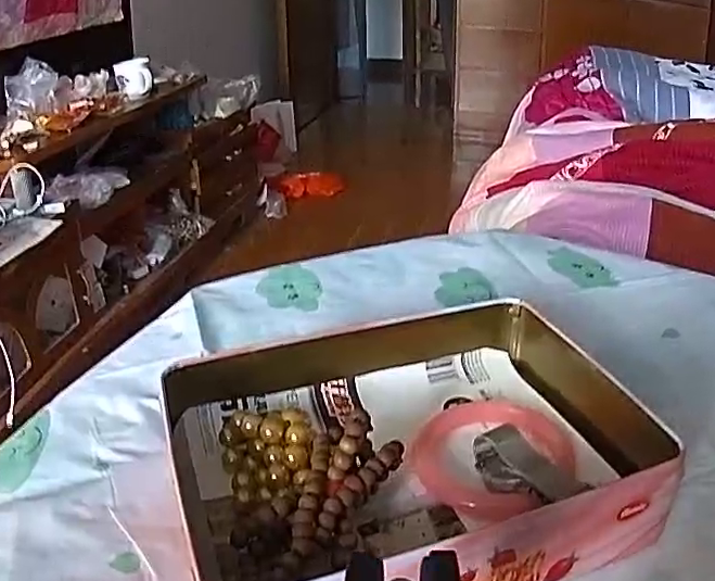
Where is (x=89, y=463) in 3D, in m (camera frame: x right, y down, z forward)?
(-0.133, 0.081, 0.302)

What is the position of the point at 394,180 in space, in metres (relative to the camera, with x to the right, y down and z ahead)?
(0.147, -0.452, 2.723)

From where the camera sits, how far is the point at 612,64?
5.726 ft

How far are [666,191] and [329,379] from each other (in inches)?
28.10

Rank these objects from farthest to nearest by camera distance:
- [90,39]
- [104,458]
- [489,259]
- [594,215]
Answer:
[90,39], [594,215], [489,259], [104,458]

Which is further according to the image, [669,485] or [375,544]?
[375,544]

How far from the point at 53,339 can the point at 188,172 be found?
0.69 meters

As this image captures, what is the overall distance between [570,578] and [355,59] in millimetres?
4543

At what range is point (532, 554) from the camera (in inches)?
8.78

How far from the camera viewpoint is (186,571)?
0.25m

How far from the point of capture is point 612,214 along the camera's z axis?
70.2 centimetres

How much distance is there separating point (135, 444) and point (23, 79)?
54.04 inches

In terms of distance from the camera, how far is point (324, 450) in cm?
27.4

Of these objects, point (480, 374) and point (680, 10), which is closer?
point (480, 374)

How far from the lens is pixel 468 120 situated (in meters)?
3.24

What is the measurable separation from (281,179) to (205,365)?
2.29m

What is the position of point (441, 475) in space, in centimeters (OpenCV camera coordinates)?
(3.8, 8.4, 29.5)

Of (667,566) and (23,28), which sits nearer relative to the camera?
(667,566)

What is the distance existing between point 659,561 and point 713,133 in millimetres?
847

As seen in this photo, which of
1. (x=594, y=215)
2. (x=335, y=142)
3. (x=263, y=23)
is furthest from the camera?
(x=335, y=142)

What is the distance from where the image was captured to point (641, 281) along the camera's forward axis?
1.516 ft

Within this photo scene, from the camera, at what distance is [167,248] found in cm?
175.4

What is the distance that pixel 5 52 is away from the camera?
139.9cm
